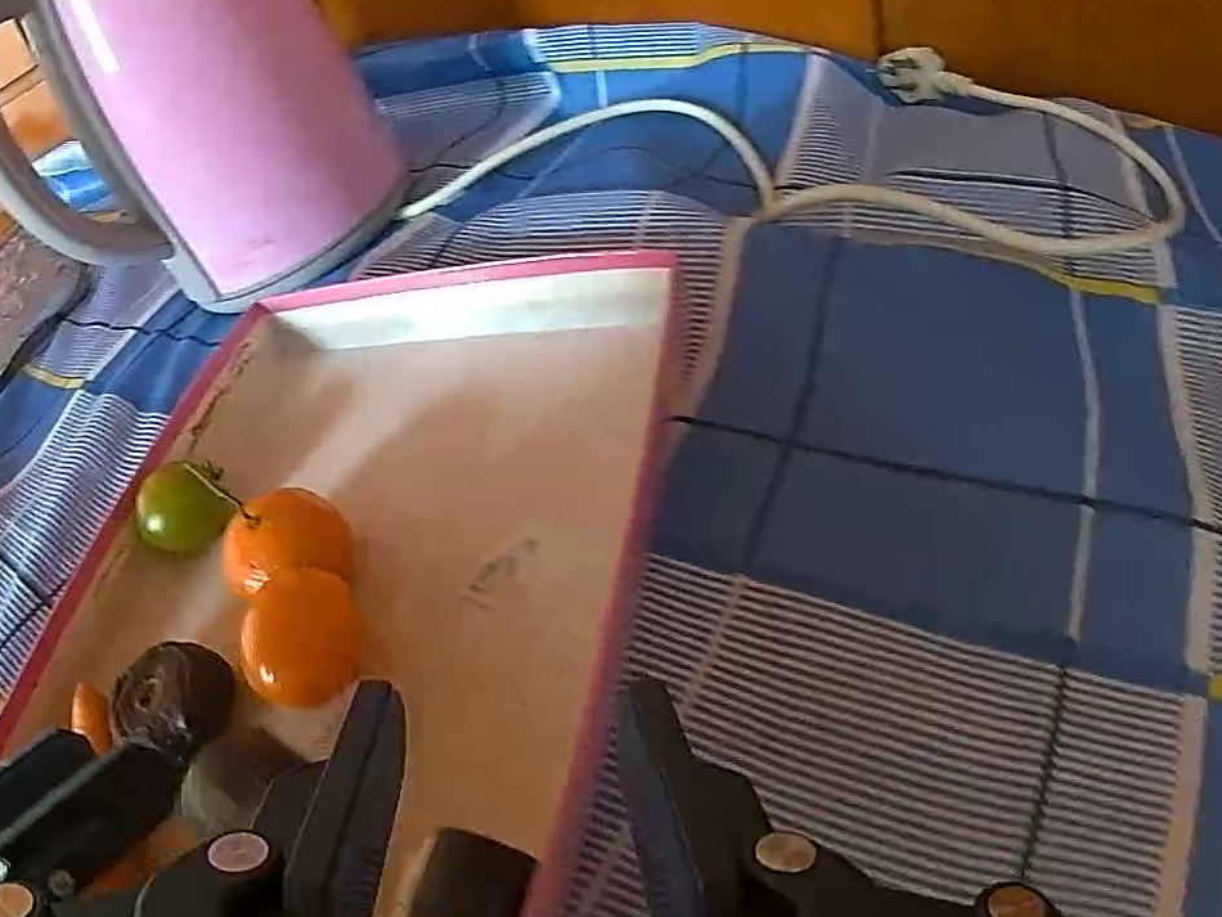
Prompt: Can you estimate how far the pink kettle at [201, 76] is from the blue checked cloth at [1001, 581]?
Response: 36.1 centimetres

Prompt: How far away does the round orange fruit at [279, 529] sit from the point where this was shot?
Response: 22.2 centimetres

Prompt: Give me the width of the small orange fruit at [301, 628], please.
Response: 3.3 centimetres

